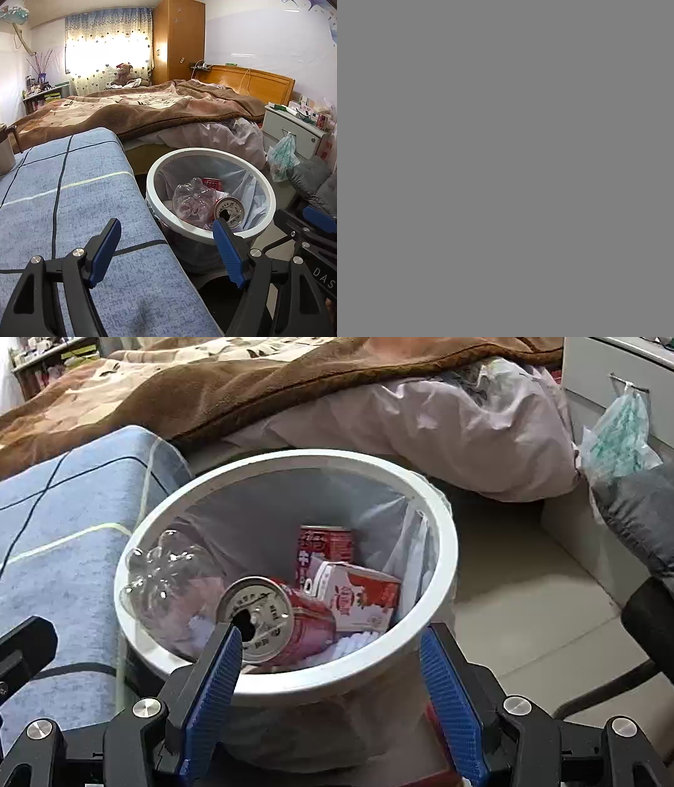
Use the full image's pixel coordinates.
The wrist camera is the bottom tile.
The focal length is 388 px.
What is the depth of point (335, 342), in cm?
78.7
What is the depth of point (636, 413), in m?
0.51
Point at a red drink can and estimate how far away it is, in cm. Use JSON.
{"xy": [281, 616], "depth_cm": 20.3}
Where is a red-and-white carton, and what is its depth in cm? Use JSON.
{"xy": [362, 594], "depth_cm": 30.1}
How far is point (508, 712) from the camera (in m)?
0.07
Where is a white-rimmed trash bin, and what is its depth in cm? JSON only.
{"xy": [447, 516], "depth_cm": 25.8}
